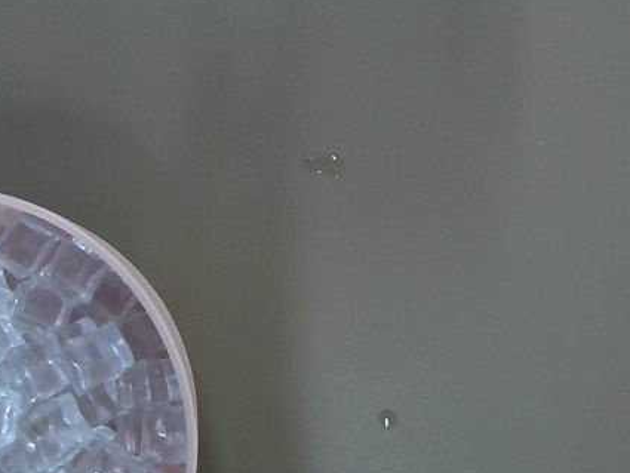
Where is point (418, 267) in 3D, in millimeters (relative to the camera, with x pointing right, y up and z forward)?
(53, -16, 356)

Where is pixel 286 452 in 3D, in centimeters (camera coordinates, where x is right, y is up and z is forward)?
(-1.5, -11.3, 36.4)

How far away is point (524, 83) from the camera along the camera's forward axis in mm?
349

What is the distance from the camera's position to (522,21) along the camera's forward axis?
0.348 meters

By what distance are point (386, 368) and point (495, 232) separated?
0.090 metres

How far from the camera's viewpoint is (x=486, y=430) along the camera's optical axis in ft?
1.179

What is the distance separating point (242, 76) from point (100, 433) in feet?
0.614

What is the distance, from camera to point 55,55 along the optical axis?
1.173 feet

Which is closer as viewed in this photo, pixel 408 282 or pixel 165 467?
pixel 165 467

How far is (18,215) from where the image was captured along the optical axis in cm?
29.6

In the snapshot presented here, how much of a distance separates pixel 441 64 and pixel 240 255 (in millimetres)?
143

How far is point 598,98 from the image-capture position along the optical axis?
348 mm

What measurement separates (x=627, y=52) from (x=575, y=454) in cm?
20.6

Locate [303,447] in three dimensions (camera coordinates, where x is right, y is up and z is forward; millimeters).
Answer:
(-6, -110, 363)

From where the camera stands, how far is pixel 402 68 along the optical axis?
35.1cm

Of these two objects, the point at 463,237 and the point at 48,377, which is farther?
the point at 463,237

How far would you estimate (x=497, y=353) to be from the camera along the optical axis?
1.171ft

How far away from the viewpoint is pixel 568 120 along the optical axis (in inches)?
13.76

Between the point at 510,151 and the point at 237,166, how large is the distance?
141mm

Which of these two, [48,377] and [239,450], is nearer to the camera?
[48,377]

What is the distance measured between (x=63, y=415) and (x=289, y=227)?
14.0 cm
